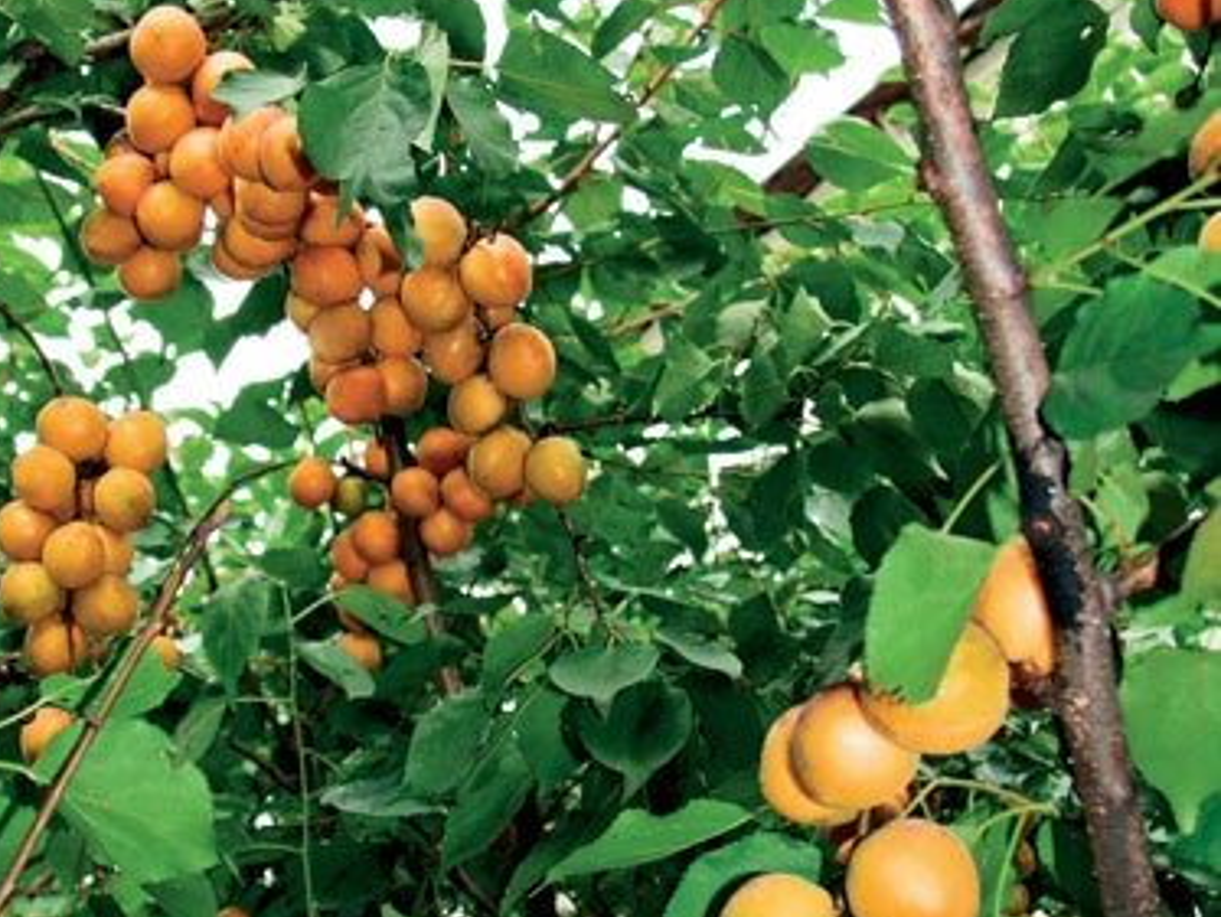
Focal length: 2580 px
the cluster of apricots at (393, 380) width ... 13.0 centimetres
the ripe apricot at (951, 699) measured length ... 4.1 centimetres
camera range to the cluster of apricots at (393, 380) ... 149.4 centimetres
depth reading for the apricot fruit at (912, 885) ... 81.3 centimetres
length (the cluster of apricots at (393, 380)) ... 27.3 centimetres
